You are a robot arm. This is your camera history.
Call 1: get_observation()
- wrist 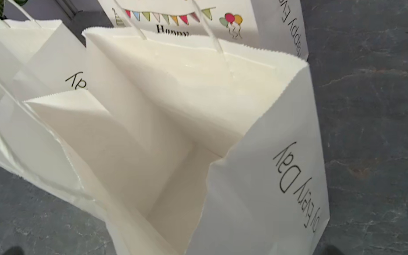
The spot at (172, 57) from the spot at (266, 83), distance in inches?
3.2in.
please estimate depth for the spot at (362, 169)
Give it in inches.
15.5in.
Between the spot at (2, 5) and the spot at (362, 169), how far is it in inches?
26.2in.
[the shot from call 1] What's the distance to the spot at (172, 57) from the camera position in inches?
9.4in.
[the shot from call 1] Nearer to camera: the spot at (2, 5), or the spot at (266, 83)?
The spot at (266, 83).
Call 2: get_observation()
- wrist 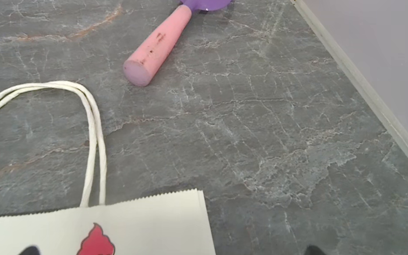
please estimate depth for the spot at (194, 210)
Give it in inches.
7.0in.
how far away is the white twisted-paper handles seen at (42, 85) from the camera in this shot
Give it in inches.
8.8in.
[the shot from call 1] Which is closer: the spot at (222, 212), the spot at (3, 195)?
The spot at (222, 212).
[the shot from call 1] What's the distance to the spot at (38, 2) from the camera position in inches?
31.0in.
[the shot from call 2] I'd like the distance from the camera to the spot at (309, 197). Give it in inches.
8.6in.
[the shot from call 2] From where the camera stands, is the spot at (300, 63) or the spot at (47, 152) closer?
The spot at (47, 152).
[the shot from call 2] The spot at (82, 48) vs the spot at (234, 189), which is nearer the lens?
The spot at (234, 189).
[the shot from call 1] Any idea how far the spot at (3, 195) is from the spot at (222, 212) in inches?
23.5in.
